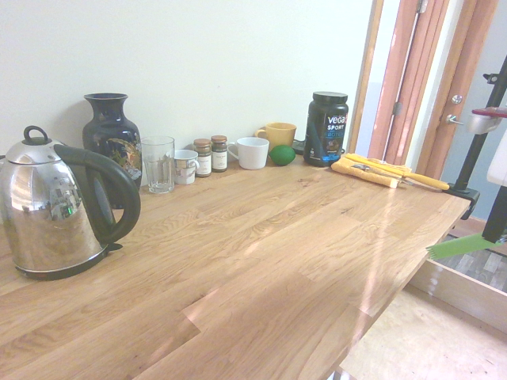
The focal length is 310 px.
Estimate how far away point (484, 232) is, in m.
0.44
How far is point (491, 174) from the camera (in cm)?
34.5
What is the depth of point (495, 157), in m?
0.34
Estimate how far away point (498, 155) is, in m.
0.34
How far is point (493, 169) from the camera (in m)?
0.34
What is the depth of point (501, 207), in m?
0.41
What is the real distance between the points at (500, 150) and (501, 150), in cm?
0.1
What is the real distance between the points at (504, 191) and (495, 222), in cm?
4.7
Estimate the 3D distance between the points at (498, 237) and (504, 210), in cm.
4.3
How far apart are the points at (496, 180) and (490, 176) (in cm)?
0.6
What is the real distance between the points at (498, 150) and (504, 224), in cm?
13.7
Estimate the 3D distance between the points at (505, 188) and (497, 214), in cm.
4.1
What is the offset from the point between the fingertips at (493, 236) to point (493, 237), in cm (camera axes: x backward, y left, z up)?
0.9, 0.7, 0.0
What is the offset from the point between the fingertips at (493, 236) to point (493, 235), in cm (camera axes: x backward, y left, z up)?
1.0, 0.8, 0.3
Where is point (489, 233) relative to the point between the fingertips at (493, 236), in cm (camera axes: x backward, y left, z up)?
0.7, 1.1, 0.4
